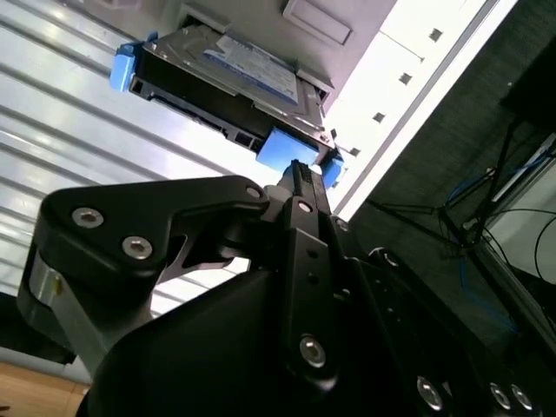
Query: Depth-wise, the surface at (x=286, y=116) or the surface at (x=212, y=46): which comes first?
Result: surface at (x=286, y=116)
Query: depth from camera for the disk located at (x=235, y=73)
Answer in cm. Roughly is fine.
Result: 18
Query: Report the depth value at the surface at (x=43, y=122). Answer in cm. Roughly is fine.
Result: 32
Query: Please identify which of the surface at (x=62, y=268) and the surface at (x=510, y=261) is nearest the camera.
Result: surface at (x=62, y=268)
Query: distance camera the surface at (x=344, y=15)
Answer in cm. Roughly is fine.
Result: 27
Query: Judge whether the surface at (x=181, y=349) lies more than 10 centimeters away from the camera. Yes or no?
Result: no
